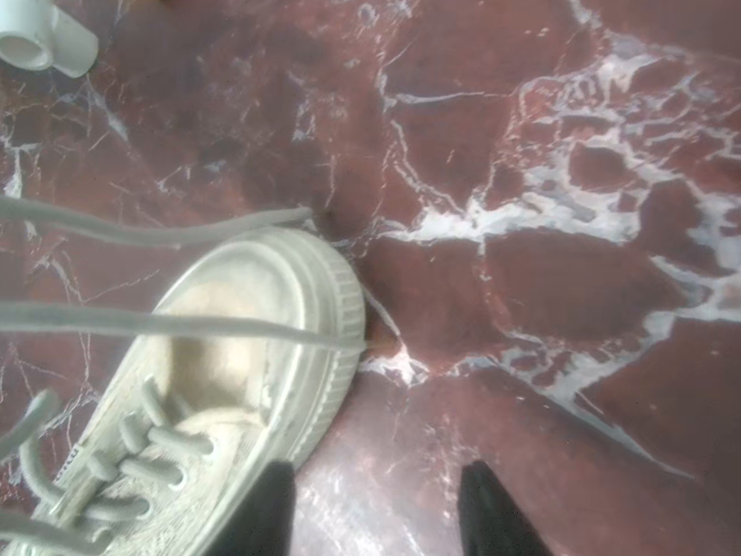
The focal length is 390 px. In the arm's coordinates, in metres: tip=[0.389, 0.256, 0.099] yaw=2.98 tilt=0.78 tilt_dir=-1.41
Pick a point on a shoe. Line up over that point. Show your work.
Shoe: pixel (254, 325)
Where the gripper would land: (431, 432)
Error right in the picture ≈ -0.063 m
Error up in the picture ≈ 0.040 m
Picture right, in the arm's axes = (cos(yaw), sin(yaw)) = (cos(2.98), sin(2.98)) = (-0.987, 0.161)
Picture up, in the arm's axes = (-sin(yaw), cos(yaw)) = (-0.161, -0.987)
Move = error right · picture right + error up · picture up = -0.063 · (-0.987, 0.161) + 0.040 · (-0.161, -0.987) = (0.056, -0.050) m
Target = tip + move = (0.389, 0.256) + (0.056, -0.050) = (0.445, 0.206) m
Distance to move = √(0.056² + (-0.050)²) = 0.075 m
Lined up to begin with (within 0.02 m)? 0.075 ≥ 0.02, so no
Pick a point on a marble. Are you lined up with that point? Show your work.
Marble: pixel (584, 126)
Where the gripper would land: (431, 432)
Error right in the picture ≈ 0.075 m
Error up in the picture ≈ 0.126 m
Picture right, in the arm's axes = (cos(yaw), sin(yaw)) = (cos(2.98), sin(2.98)) = (-0.987, 0.161)
Picture up, in the arm's axes = (-sin(yaw), cos(yaw)) = (-0.161, -0.987)
Move = error right · picture right + error up · picture up = 0.075 · (-0.987, 0.161) + 0.126 · (-0.161, -0.987) = (-0.094, -0.112) m
Target = tip + move = (0.389, 0.256) + (-0.094, -0.112) = (0.295, 0.144) m
Distance to move = √((-0.094)² + (-0.112)²) = 0.146 m
Lined up (within 0.02 m)? 0.146 ≥ 0.02, so no
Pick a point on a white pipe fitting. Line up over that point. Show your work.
White pipe fitting: pixel (36, 38)
Where the gripper would land: (431, 432)
Error right in the picture ≈ -0.261 m
Error up in the picture ≈ 0.229 m
Picture right, in the arm's axes = (cos(yaw), sin(yaw)) = (cos(2.98), sin(2.98)) = (-0.987, 0.161)
Picture up, in the arm's axes = (-sin(yaw), cos(yaw)) = (-0.161, -0.987)
Move = error right · picture right + error up · picture up = -0.261 · (-0.987, 0.161) + 0.229 · (-0.161, -0.987) = (0.221, -0.268) m
Target = tip + move = (0.389, 0.256) + (0.221, -0.268) = (0.610, -0.012) m
Distance to move = √(0.221² + (-0.268)²) = 0.347 m
Lined up to begin with (within 0.02 m)? 0.347 ≥ 0.02, so no
